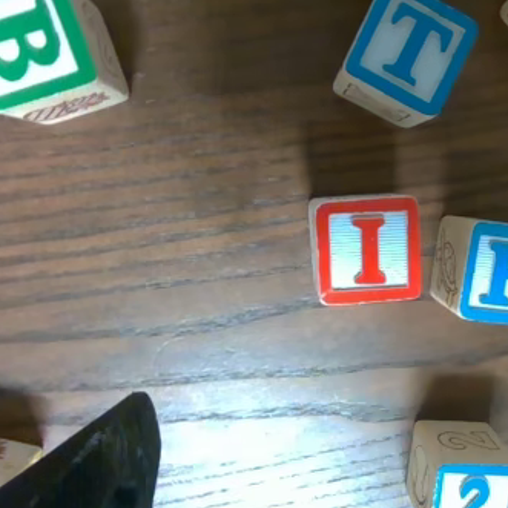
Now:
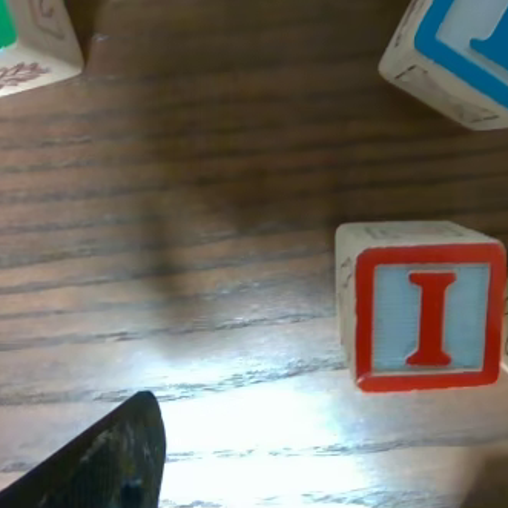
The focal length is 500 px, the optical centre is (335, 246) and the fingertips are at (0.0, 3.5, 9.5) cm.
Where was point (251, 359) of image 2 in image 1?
[250, 301]
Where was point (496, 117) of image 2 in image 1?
[409, 115]
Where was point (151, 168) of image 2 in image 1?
[176, 162]
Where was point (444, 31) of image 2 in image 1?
[365, 60]
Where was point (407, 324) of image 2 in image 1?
[353, 254]
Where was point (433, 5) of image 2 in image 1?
[357, 43]
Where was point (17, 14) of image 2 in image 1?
[96, 62]
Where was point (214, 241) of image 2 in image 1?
[221, 213]
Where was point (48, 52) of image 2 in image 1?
[111, 85]
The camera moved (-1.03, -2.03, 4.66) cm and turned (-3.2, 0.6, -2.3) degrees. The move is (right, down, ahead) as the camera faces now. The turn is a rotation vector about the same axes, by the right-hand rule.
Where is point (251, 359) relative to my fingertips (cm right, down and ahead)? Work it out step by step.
Same point in image 1: (250, 301)
Lens distortion: small
Corrected for the turn = (250, 301) rotated by (3.2, -0.6, 2.3) degrees = (243, 269)
Shift in y = 269 − 359 = -90 px
Pixels from centre = 269 − 246 = 23 px
Depth = (focal length × move down − pixels from centre × move ahead) / shift = (500 × (-2.03) − 23 × 4.66) / (-90) = (-1015 − 107.18) / (-90) = -1122.18 / (-90) = 12.5 cm
Right of the camera = (x − centre x) × depth / focal length = (251 − 335) × 12.5 / 500 = -2.1 cm
Down from the camera = (y − centre y) × depth / focal length = (359 − 246) × 12.5 / 500 = 2.8 cm
From the fingertips = (right, down, depth) − fingertips = (-2.1, 2.8, 12.5) − (0.0, 3.5, 9.5) = (-2.1, -0.7, 3.0) cm
Would closing now pinch that exact spot? no
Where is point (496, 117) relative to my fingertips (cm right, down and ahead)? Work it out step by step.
Same point in image 1: (409, 115)
Lens distortion: small
Corrected for the turn = (409, 115) rotated by (3.2, -0.6, 2.3) degrees = (411, 88)
Shift in x = 411 − 496 = -85 px
Pixels from centre = 411 − 335 = 76 px
Depth = (focal length × move right − pixels from centre × move ahead) / shift = (500 × (-1.03) − 76 × 4.66) / (-85) = (-515 − 354.16) / (-85) = -869.16 / (-85) = 10.2 cm
Right of the camera = (x − centre x) × depth / focal length = (496 − 335) × 10.2 / 500 = 3.3 cm
Down from the camera = (y − centre y) × depth / focal length = (117 − 246) × 10.2 / 500 = -2.6 cm
From the fingertips = (right, down, depth) − fingertips = (3.3, -2.6, 10.2) − (0.0, 3.5, 9.5) = (3.3, -6.1, 0.7) cm
Would closing now pinch that exact spot? no
